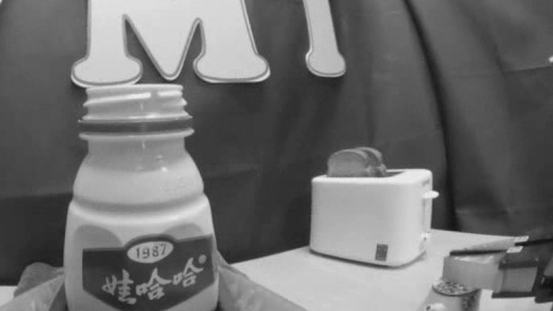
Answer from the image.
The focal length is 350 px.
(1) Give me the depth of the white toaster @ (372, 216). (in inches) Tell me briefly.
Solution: Roughly 23.2 inches.
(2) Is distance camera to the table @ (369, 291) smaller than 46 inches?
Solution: Yes
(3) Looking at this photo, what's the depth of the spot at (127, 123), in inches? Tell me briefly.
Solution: Maybe 3.9 inches.
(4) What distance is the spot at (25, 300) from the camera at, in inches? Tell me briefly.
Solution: Approximately 3.7 inches.
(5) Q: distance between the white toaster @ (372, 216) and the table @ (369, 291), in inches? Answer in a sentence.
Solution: I'd say 5.9 inches.
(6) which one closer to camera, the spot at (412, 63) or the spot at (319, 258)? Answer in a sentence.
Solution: That's the spot at (319, 258).
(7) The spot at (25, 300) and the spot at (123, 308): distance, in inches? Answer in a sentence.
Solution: It comes to 1.7 inches.
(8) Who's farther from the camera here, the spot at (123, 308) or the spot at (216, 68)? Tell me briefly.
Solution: The spot at (216, 68), by depth.
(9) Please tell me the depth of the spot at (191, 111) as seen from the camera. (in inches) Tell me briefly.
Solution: Close to 23.4 inches.
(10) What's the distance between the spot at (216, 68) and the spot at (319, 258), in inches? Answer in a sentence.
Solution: I'd say 18.4 inches.
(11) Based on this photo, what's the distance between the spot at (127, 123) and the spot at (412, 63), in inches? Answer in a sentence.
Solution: They're about 41.7 inches apart.
